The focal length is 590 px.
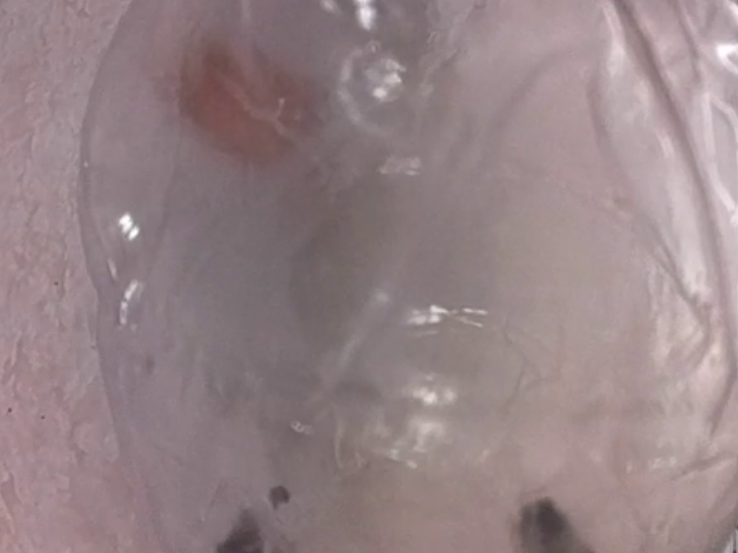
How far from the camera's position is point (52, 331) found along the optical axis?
437 millimetres

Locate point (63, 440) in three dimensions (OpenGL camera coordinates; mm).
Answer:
(-246, -135, -419)

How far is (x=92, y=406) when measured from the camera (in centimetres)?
41.3

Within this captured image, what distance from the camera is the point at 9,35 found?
1.745ft

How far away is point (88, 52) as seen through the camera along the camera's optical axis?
47.7cm

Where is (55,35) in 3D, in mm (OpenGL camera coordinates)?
(-320, 237, -501)

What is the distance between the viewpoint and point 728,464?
296 mm

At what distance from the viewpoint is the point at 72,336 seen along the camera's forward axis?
16.88 inches

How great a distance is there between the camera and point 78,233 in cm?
44.1

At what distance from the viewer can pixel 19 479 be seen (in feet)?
1.417

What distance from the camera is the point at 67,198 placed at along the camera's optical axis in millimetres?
453

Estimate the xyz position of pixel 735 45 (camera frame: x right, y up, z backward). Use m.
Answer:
(0.245, 0.152, -0.318)
